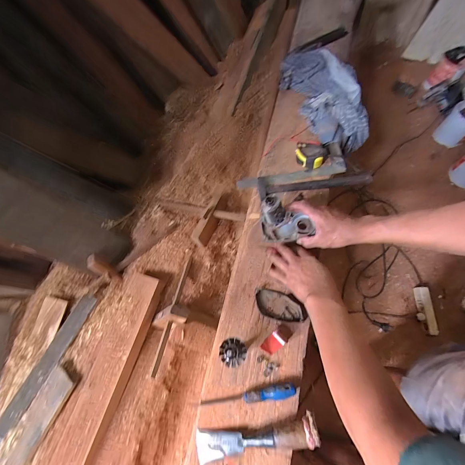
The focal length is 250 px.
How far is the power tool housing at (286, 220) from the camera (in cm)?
57.9
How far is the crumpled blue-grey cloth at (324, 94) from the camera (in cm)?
78.6
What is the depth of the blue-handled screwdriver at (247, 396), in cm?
52.8
